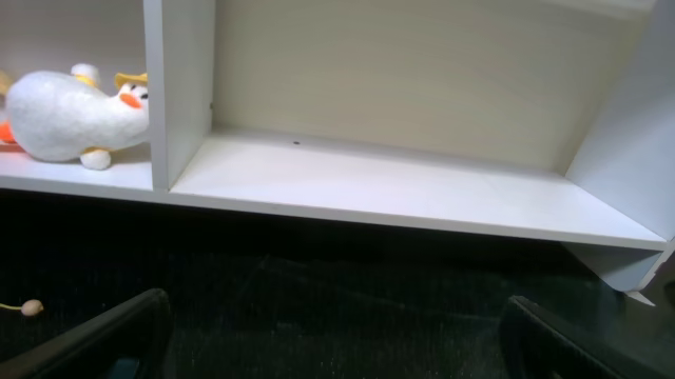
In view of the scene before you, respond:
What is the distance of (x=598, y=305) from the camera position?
0.40 metres

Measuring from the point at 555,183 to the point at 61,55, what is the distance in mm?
646

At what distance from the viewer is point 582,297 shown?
0.41 meters

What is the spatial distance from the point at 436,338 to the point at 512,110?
34.8cm

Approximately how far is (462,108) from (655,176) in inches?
9.35

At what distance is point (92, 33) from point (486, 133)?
0.52m

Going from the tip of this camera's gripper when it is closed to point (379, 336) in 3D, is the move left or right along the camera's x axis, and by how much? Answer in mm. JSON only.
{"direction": "right", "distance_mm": 39}

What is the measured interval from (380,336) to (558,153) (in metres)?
0.42

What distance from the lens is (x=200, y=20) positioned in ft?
1.12

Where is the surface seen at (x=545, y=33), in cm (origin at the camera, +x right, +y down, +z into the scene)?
(27.5, -20.9, 44.8)

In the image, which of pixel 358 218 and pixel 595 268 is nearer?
pixel 358 218

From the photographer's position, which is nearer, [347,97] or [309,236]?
[309,236]

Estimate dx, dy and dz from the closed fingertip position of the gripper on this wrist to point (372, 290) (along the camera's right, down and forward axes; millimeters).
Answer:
(39, 71, 262)

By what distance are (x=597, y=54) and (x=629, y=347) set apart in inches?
14.58

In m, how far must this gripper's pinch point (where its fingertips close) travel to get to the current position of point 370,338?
0.23

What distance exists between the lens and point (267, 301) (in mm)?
324

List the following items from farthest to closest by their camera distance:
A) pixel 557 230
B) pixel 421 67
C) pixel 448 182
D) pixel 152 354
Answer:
pixel 421 67
pixel 448 182
pixel 557 230
pixel 152 354

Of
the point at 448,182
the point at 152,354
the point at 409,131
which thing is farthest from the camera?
the point at 409,131

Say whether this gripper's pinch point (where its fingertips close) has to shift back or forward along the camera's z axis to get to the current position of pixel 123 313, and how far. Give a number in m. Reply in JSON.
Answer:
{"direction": "back", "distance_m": 0.020}

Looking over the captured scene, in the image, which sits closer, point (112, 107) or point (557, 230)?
point (112, 107)

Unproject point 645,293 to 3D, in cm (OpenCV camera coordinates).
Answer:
(39.6, 12.8, 43.8)

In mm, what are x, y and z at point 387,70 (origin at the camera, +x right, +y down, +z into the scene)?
(68, -162, 455)

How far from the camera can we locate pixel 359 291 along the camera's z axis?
1.174 ft

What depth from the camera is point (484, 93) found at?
0.48 meters

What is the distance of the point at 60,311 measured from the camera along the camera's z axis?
278 millimetres

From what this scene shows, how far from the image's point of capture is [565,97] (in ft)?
1.61

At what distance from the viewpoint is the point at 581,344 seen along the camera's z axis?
6.8cm
